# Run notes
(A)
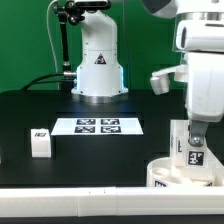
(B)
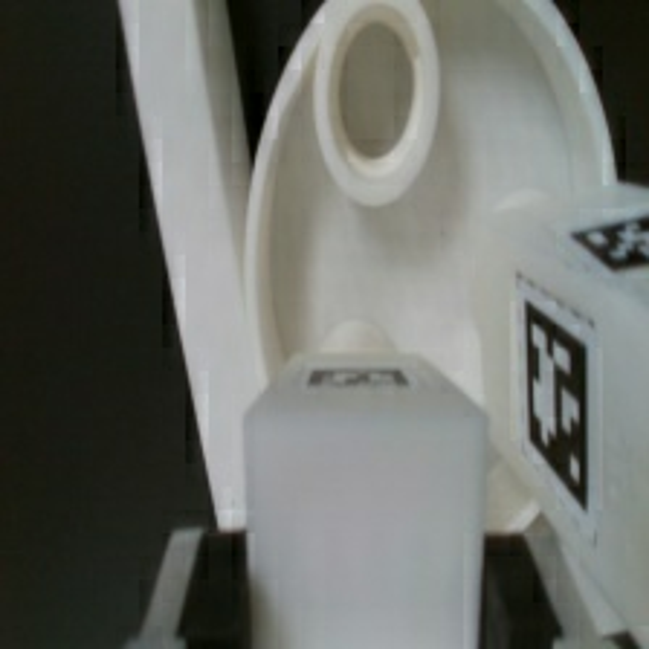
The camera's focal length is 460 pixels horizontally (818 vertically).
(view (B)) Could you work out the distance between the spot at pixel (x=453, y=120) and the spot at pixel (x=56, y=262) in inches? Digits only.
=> 5.8
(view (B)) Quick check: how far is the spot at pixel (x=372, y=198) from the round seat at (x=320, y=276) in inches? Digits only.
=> 1.2
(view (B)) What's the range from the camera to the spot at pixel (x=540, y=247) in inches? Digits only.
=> 4.1
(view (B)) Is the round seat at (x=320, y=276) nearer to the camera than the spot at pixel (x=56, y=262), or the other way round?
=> round seat at (x=320, y=276)
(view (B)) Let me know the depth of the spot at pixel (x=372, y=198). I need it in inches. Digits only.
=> 5.0
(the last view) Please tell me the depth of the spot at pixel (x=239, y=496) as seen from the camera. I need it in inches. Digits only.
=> 5.7
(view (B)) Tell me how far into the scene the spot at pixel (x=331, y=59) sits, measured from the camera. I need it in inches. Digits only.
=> 4.7
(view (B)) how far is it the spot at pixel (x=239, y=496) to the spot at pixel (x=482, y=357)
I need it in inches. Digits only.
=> 3.2
